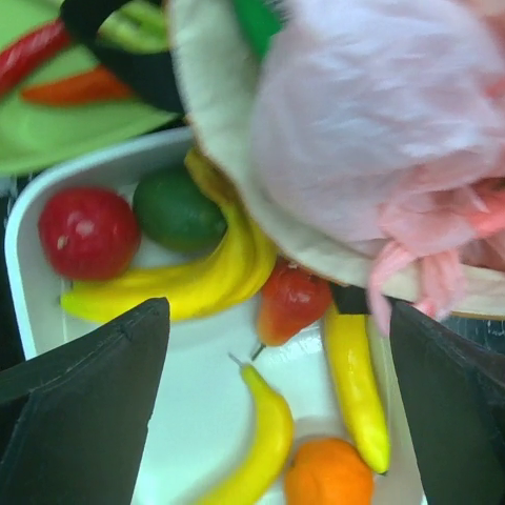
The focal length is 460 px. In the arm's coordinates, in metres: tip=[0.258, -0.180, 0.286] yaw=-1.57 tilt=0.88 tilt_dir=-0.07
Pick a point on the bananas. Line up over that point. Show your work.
Bananas: pixel (193, 284)
Spot straight below the gripper: (258, 278)
Offset right in the picture ~ -0.050 m
Offset up in the picture ~ -0.005 m
Picture right, in the arm's axes = (cos(yaw), sin(yaw)) = (cos(-1.57), sin(-1.57)) = (0.001, -1.000)
Picture up, in the arm's axes = (-sin(yaw), cos(yaw)) = (1.000, 0.001)
Move = offset right * picture right + offset up * picture up = -0.050 * (0.001, -1.000) + (-0.005) * (1.000, 0.001) = (-0.005, 0.050) m
New position = tip + move = (0.258, -0.180) + (-0.005, 0.050) = (0.253, -0.130) m
Distance to move = sqrt((-0.005)**2 + 0.050**2) = 0.050 m
Lined up to begin with (within 0.02 m)? 0.050 >= 0.02, so no
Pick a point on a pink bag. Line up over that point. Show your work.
Pink bag: pixel (392, 116)
Spot straight below the gripper: (258, 278)
Offset right in the picture ~ 0.038 m
Offset up in the picture ~ 0.064 m
Picture right, in the arm's axes = (cos(yaw), sin(yaw)) = (cos(-1.57), sin(-1.57)) = (0.001, -1.000)
Picture up, in the arm's axes = (-sin(yaw), cos(yaw)) = (1.000, 0.001)
Move = offset right * picture right + offset up * picture up = 0.038 * (0.001, -1.000) + 0.064 * (1.000, 0.001) = (0.064, -0.038) m
New position = tip + move = (0.258, -0.180) + (0.064, -0.038) = (0.322, -0.218) m
Distance to move = sqrt(0.064**2 + (-0.038)**2) = 0.074 m
Lined up to begin with (within 0.02 m)? 0.074 >= 0.02, so no
